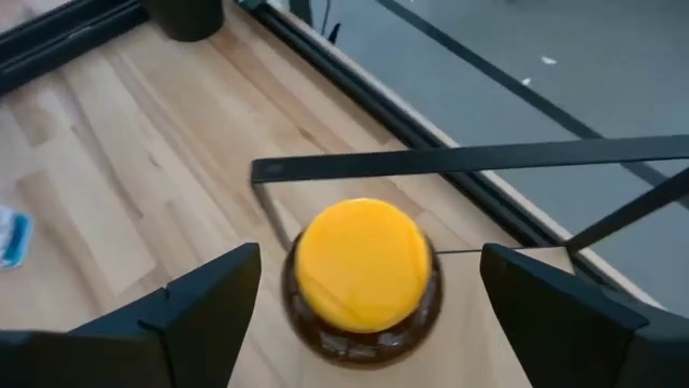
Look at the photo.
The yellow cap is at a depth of 4.5 inches.
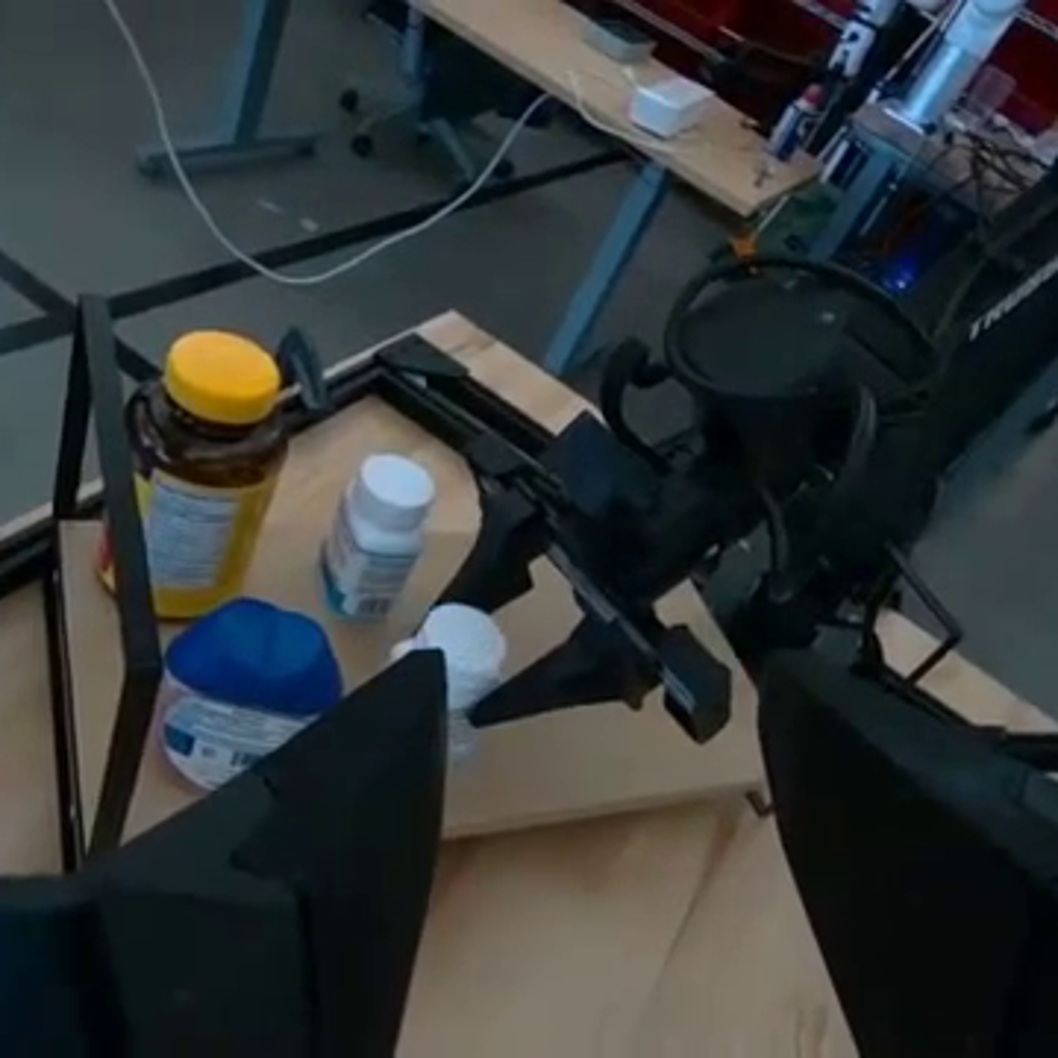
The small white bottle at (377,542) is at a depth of 18.8 inches.
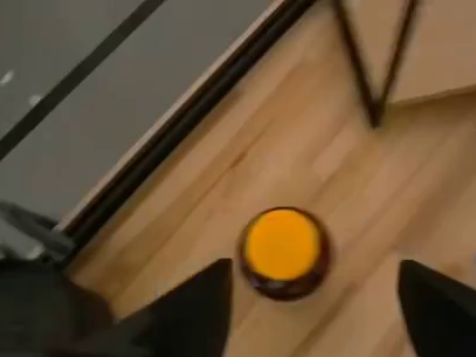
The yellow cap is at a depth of 9.6 inches.
